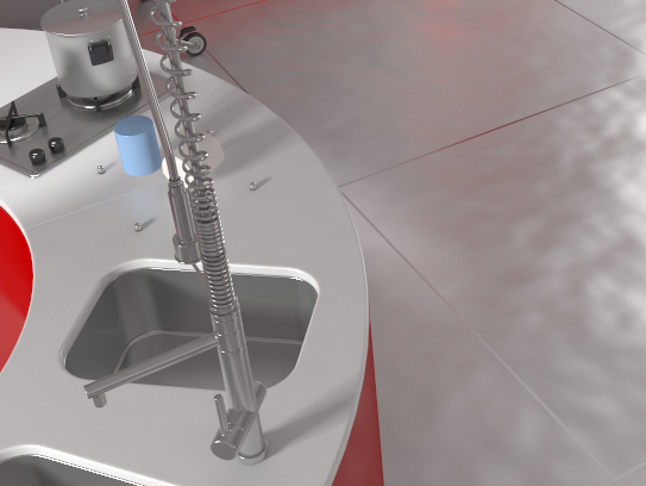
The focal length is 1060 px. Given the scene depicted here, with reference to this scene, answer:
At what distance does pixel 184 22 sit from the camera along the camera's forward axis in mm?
4774

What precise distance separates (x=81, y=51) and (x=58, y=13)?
125 mm

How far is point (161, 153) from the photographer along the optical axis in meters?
2.32

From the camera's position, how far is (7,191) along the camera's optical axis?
2.26 meters

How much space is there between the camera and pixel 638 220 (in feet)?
11.1

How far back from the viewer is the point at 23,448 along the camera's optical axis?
5.58 feet

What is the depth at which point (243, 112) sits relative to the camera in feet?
7.96

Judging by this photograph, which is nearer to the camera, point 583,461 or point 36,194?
point 36,194

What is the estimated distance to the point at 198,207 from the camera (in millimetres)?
1347

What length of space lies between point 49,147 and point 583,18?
9.45 feet

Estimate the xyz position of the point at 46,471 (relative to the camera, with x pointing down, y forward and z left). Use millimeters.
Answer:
(359, 1723, 433)

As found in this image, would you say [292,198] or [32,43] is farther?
[32,43]

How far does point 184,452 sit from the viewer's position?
1.65 meters

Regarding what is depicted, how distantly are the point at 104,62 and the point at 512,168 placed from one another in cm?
173

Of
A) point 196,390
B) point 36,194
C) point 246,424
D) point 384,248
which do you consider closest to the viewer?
point 246,424

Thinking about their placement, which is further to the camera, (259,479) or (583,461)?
(583,461)

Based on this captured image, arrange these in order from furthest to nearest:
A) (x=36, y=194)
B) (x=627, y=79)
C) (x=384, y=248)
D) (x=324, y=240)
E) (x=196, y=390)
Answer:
(x=627, y=79) > (x=384, y=248) > (x=36, y=194) > (x=324, y=240) > (x=196, y=390)

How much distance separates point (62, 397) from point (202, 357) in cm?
36

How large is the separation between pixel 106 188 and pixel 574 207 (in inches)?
70.2

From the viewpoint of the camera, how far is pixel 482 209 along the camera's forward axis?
3511 millimetres

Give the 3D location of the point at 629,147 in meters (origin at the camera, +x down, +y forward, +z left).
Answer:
(-0.34, 3.72, -1.11)

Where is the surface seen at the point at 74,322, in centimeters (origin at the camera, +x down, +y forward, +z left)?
(14, 191, 44)

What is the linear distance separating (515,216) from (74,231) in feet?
5.74
